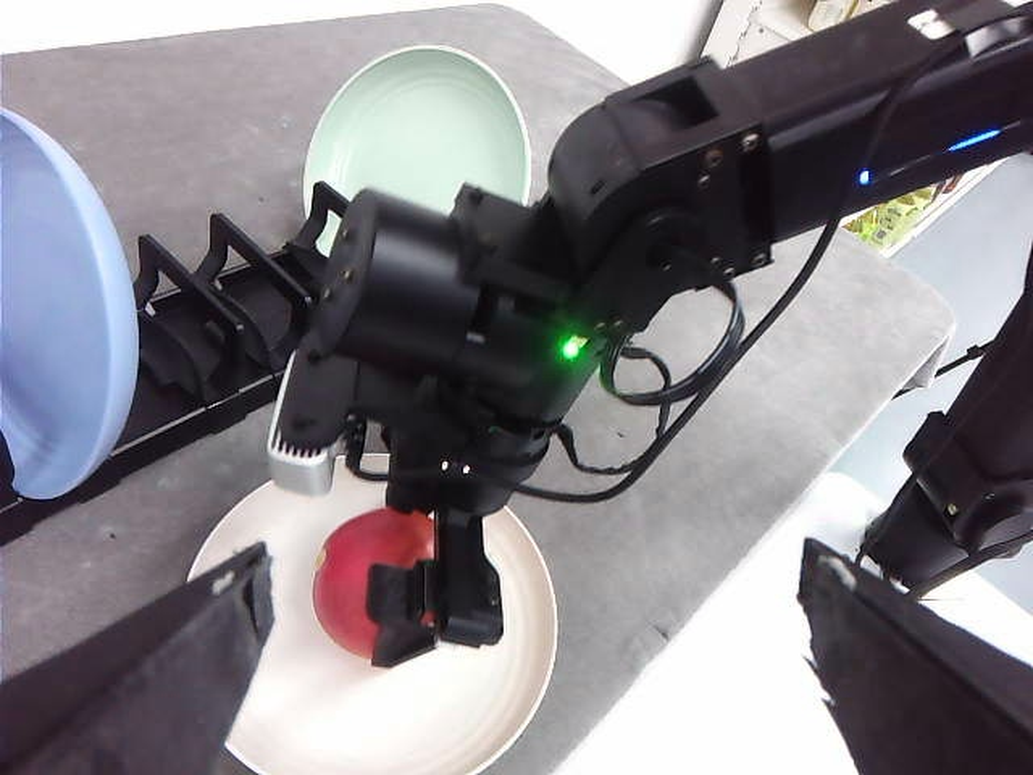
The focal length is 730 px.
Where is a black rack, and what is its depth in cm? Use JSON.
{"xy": [223, 310], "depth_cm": 45.2}
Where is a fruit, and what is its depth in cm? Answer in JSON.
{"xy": [389, 536], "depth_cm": 38.4}
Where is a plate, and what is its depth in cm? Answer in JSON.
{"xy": [70, 346], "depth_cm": 39.0}
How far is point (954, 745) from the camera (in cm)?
8.3
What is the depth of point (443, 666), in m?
0.415
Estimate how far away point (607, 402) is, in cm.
60.4
